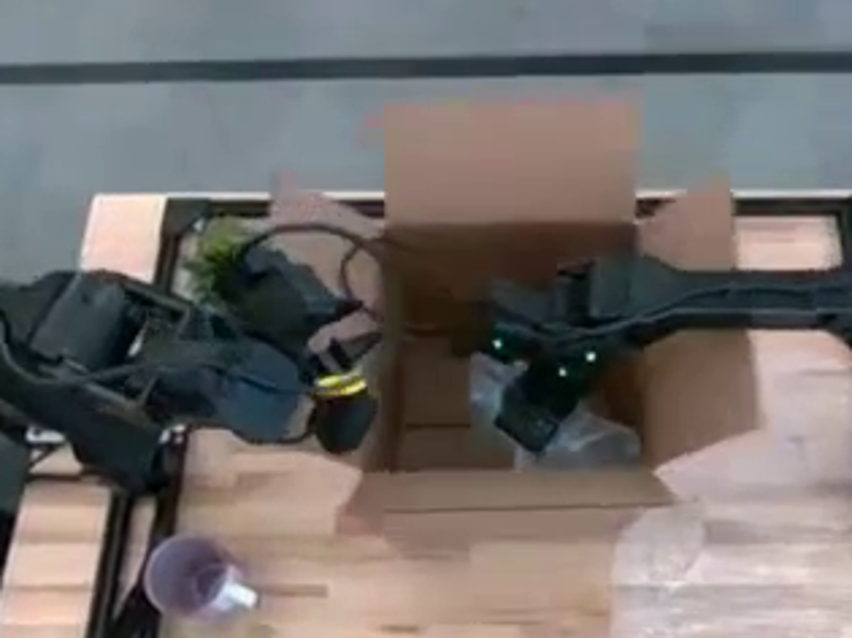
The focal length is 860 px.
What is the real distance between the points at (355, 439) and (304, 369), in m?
0.067
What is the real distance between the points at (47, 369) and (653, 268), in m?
0.443
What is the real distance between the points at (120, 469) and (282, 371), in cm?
44.4
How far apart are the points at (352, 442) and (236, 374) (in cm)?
14.2
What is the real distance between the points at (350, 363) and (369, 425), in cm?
5.1
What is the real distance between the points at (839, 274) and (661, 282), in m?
0.139
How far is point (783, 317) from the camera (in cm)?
68.5
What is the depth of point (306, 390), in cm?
65.8
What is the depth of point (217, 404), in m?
0.518
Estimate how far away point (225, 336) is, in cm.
61.6
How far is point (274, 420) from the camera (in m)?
0.546
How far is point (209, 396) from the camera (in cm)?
51.8
